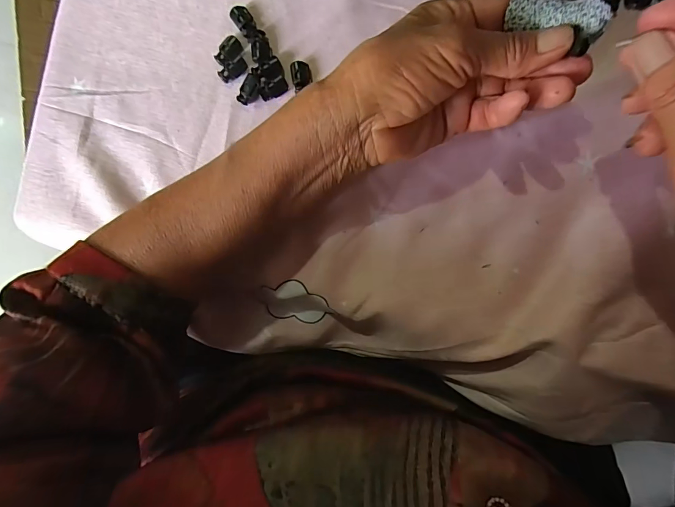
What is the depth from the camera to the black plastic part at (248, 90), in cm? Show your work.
Opposite edges: (257, 75), (242, 104)
True size across the line of sight ≈ 2.3 cm
Apparent size = √((257 - 242)² + (104 - 75)²) = 33 px
Focal length ≈ 380 px
Depth = focal length · true size / apparent size = 380 · 2.3 / 33 = 26.5 cm
